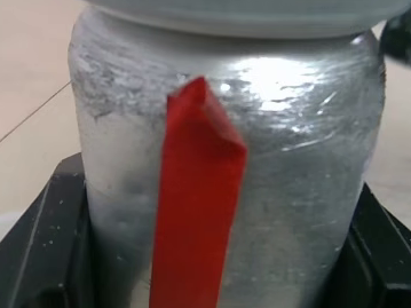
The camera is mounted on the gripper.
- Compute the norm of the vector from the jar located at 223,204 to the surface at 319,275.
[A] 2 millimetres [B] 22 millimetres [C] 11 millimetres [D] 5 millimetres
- B
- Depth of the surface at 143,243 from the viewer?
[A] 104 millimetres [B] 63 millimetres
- B
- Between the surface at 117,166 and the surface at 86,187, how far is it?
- 17 millimetres
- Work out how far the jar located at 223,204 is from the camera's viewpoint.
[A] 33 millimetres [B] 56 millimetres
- B
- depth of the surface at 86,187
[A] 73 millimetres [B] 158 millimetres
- A
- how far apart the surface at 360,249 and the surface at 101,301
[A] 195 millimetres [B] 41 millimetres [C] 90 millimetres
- B
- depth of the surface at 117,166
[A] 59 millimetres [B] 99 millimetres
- A
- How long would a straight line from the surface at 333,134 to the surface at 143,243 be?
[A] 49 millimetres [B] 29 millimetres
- B
